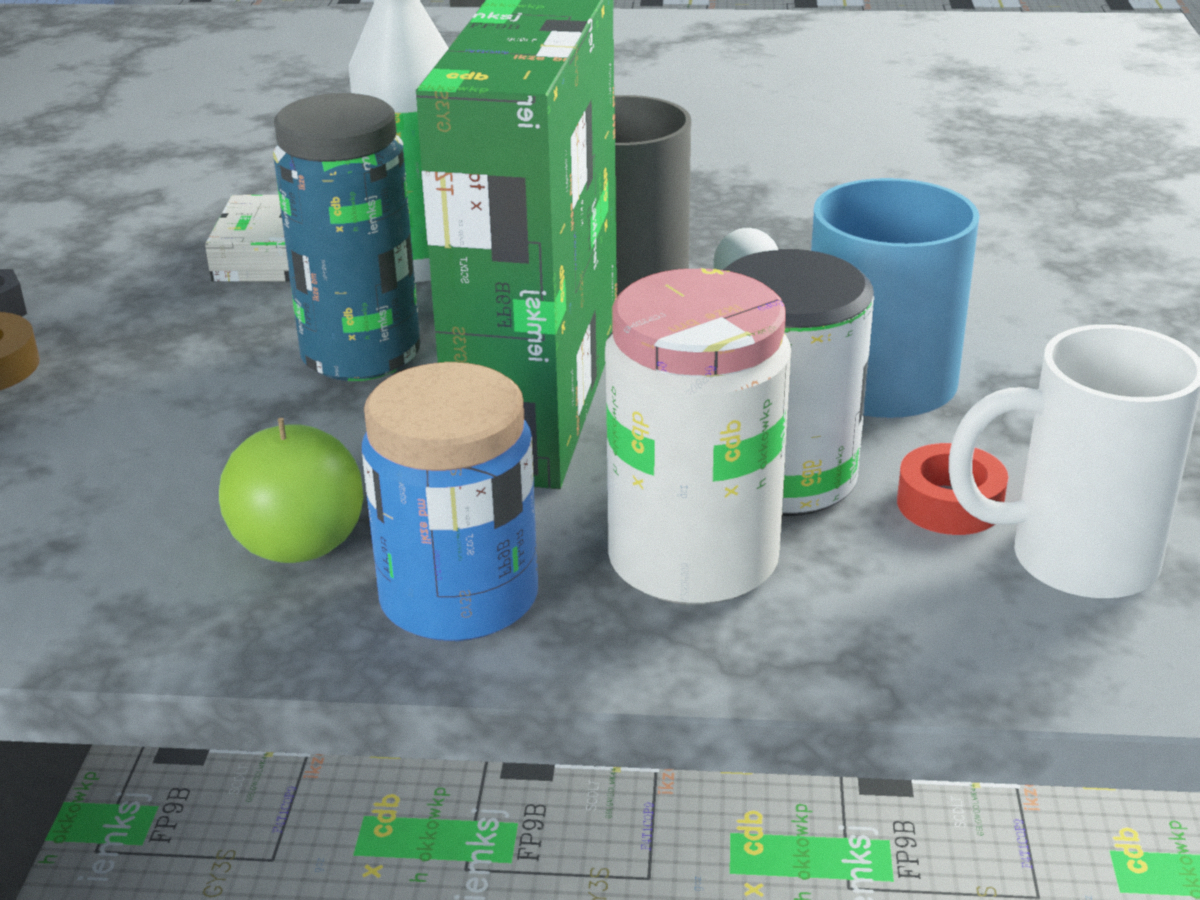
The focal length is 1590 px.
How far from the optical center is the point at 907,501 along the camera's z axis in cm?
75.7

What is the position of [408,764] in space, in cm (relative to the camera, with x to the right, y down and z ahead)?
(-21.6, 35.4, 178.9)

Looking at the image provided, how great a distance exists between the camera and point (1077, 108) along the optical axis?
47.47 inches

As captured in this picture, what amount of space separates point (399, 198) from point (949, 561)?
1.116 feet

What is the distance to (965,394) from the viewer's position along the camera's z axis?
2.810 ft

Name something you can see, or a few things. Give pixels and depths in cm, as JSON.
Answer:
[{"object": "jar", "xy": [347, 235], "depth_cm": 82.4}]

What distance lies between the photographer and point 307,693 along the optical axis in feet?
2.174

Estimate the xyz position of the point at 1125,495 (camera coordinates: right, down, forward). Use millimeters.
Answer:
(224, 19, 677)

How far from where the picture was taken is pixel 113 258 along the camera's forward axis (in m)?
1.013

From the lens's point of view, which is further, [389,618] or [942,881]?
[942,881]

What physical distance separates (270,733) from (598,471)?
0.719ft

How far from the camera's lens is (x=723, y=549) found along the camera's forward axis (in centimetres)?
68.6

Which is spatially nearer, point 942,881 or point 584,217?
point 584,217

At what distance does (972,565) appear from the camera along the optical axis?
2.393 feet

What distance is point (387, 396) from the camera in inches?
25.98

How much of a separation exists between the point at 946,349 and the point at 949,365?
0.041 ft

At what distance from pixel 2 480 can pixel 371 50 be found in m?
0.318

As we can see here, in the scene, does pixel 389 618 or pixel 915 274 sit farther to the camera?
pixel 915 274
